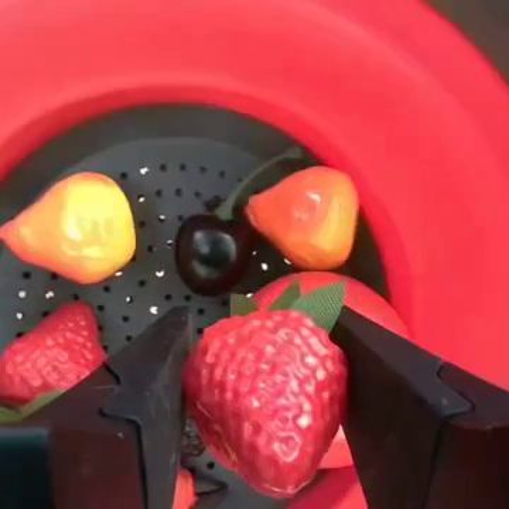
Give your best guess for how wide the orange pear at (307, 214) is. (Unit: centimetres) 2.8 cm
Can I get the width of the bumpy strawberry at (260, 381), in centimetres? 3.0 cm
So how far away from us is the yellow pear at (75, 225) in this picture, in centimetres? 12.3 cm
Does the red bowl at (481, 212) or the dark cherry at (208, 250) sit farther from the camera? The dark cherry
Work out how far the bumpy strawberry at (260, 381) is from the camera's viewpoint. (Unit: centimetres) 8.0 cm
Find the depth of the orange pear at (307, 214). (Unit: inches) 5.1 in
